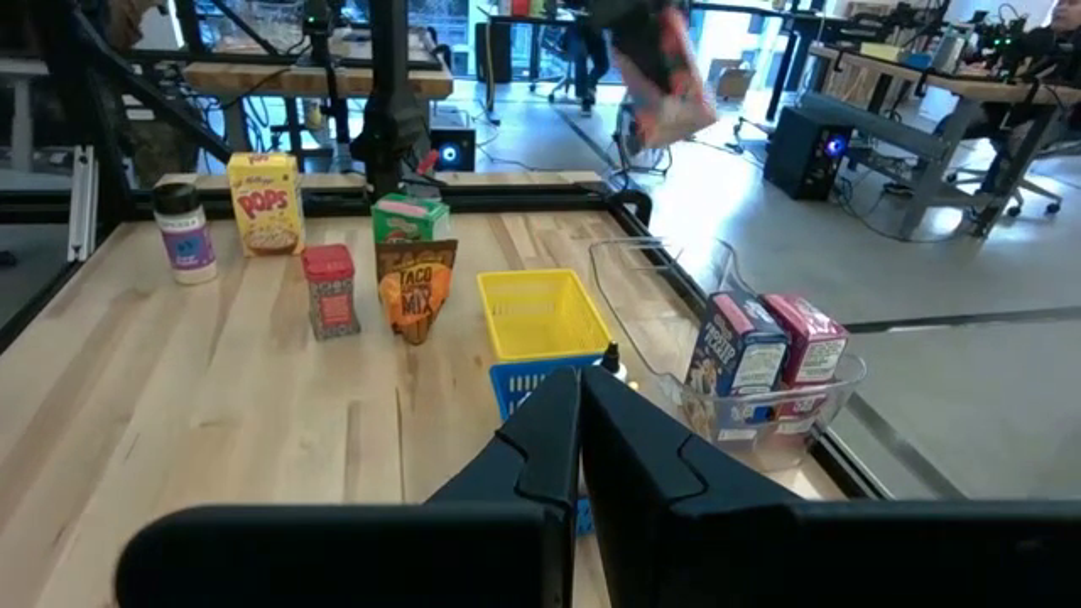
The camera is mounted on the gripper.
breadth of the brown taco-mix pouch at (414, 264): 7 cm.
